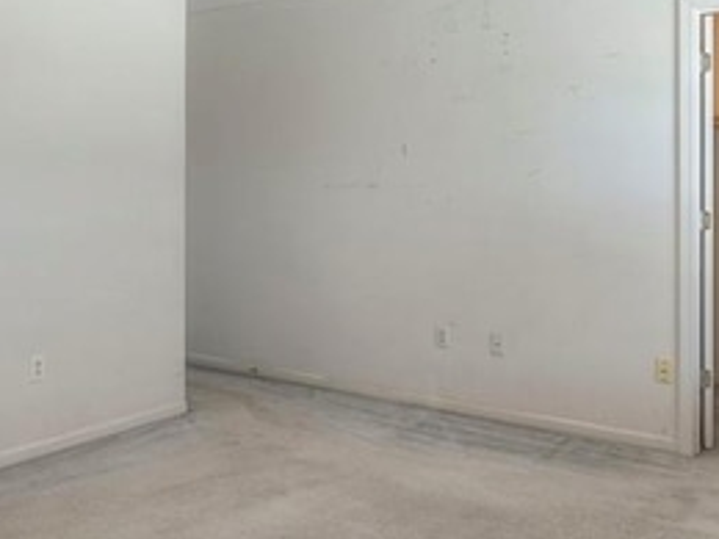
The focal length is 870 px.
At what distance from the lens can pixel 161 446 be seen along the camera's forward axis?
4045mm

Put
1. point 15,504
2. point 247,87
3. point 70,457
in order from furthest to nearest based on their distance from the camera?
point 247,87
point 70,457
point 15,504

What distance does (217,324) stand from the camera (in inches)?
227

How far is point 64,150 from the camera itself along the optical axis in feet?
12.6

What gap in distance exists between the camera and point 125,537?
9.79 ft

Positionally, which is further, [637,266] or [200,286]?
[200,286]

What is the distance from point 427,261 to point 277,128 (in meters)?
1.29

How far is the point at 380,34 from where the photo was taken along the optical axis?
4905mm

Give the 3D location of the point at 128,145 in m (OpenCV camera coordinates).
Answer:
(-1.15, -0.62, 4.19)

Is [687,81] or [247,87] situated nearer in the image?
[687,81]

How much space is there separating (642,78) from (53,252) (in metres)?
2.83

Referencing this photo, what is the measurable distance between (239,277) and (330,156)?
104cm

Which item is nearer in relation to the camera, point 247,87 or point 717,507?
point 717,507

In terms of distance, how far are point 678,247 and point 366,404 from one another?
5.92 ft

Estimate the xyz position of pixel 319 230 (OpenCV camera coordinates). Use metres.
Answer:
(-0.26, -0.24, 5.25)

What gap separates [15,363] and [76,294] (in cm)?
45

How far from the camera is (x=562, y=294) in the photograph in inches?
177

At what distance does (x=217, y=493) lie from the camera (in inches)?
136

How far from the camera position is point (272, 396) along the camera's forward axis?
506 centimetres

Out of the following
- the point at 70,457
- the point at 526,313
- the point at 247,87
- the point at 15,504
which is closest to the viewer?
the point at 15,504

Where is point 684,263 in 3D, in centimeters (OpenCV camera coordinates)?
(143, -4, 418)

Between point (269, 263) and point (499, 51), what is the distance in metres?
1.91

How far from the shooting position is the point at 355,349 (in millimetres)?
5169
